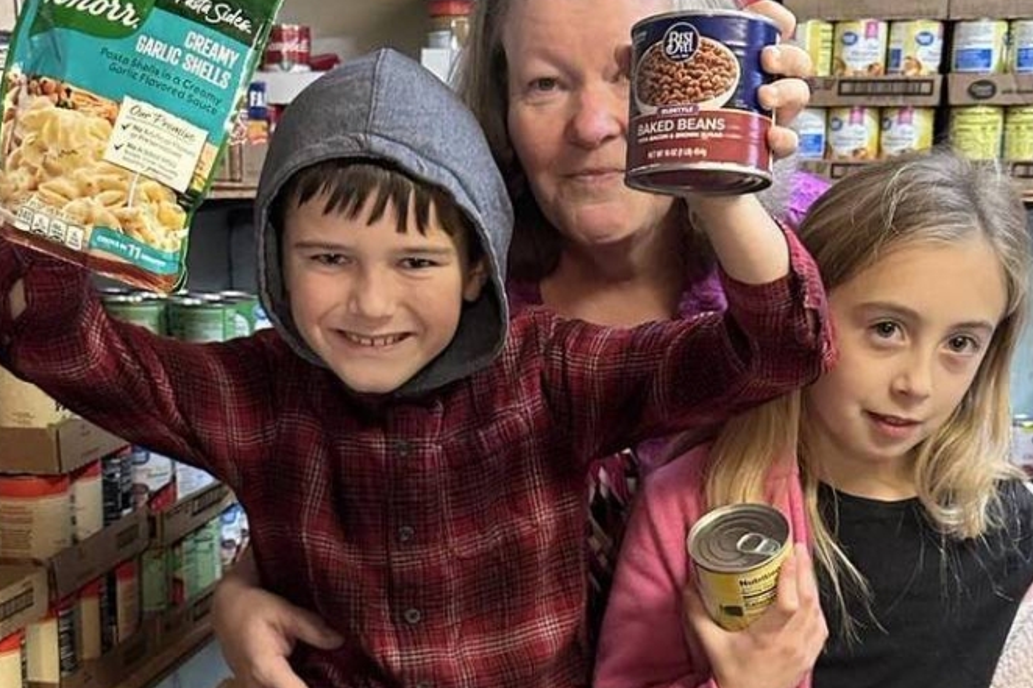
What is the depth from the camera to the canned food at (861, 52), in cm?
278.3
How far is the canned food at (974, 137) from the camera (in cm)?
281.4
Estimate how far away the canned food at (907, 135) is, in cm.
283.4
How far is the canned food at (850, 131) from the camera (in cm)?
282.6
